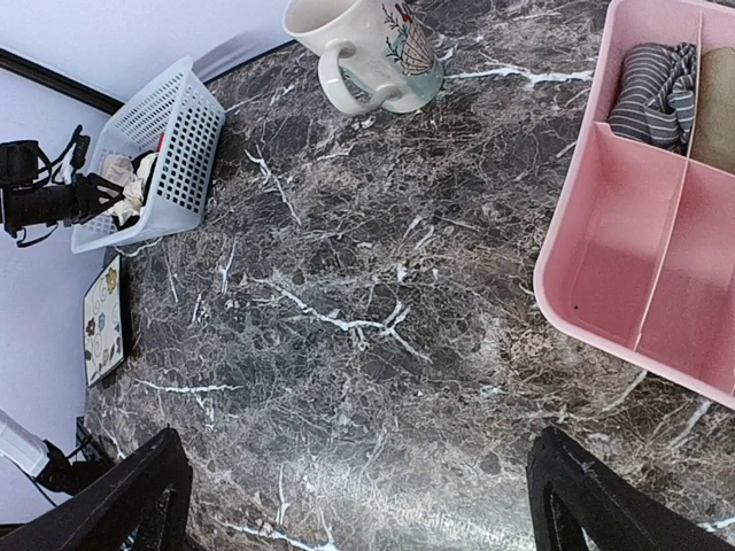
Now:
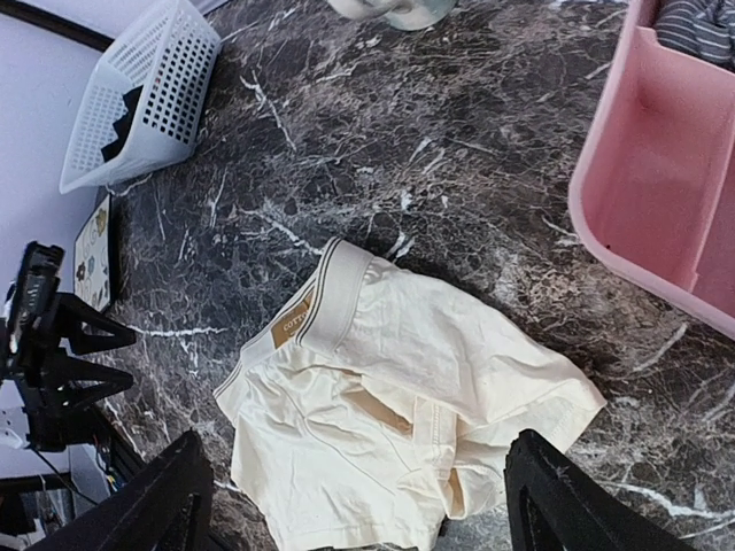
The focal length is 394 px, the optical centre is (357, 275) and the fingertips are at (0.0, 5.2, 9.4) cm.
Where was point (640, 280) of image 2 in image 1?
[594, 343]
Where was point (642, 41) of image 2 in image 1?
[599, 133]
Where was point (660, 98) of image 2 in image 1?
[618, 174]
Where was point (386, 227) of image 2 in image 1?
[385, 297]
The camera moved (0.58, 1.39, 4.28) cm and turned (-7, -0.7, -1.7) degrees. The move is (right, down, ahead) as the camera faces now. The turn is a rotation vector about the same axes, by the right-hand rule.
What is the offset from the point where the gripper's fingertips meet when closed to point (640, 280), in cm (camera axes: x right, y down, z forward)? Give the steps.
Match in image 1: (594, 343)
Lens distortion: too large to triangulate
Depth by eye ~ 12.3 cm
Right of the camera ~ 10.8 cm
Down from the camera ~ 0.2 cm
From the fingertips = (right, down, depth) - fingertips = (10.8, 0.2, 12.3) - (0.0, 5.2, 9.4) = (10.8, -5.0, 2.9) cm
Is that point where the fingertips would close? no
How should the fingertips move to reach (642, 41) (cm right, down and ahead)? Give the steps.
Match in image 1: (599, 133)
Lens distortion: too large to triangulate
Depth by eye ~ 13.2 cm
Right of the camera ~ 13.8 cm
Down from the camera ~ -11.3 cm
From the fingertips = (right, down, depth) - fingertips = (13.8, -11.3, 13.2) - (0.0, 5.2, 9.4) = (13.8, -16.5, 3.8) cm
Is that point where the fingertips would close? no
